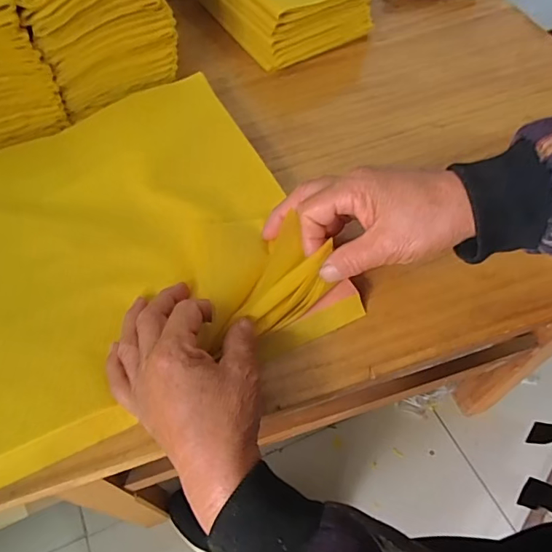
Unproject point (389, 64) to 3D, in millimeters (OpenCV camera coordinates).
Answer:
(120, -224, 528)

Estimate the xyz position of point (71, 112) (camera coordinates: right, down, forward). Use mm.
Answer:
(-208, -163, 464)

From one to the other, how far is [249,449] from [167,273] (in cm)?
15.7

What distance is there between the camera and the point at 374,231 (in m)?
0.303

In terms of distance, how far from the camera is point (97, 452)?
0.958 ft

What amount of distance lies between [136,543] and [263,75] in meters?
0.690

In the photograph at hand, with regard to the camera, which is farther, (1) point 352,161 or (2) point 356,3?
(2) point 356,3

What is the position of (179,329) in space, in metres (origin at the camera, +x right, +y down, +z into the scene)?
(-0.059, 0.033, 0.274)

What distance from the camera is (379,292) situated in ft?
1.189

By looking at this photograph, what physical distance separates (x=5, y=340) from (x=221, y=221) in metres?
0.184

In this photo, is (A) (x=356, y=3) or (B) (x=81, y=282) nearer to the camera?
(B) (x=81, y=282)

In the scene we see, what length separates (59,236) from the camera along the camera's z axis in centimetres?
36.7

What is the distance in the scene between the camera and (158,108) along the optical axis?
456mm

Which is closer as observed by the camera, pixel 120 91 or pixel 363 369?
pixel 363 369

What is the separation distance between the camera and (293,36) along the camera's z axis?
499mm

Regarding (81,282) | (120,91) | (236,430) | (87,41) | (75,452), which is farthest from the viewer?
(120,91)

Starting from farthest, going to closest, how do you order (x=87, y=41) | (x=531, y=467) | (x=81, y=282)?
(x=531, y=467), (x=87, y=41), (x=81, y=282)

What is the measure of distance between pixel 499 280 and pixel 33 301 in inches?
13.94

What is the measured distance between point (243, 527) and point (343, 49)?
49.9 centimetres

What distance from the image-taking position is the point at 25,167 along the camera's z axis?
0.409 meters

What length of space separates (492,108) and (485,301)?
22.5 cm

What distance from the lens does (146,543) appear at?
678mm

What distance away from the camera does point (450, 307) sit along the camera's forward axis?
35.2 cm
